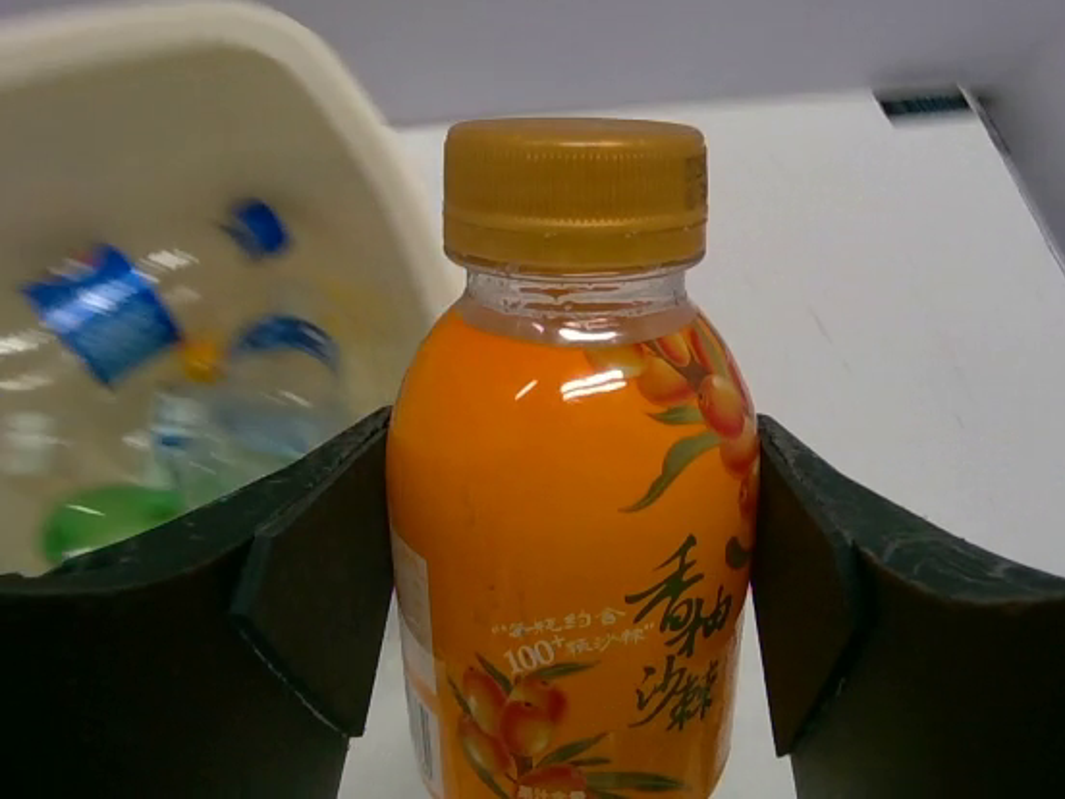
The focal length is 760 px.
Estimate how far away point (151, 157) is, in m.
0.32
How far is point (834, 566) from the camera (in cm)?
8.6
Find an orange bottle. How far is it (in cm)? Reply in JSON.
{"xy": [570, 454], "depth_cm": 9.9}
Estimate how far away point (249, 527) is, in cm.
8.6
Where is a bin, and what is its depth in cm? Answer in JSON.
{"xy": [292, 47], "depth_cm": 28.6}
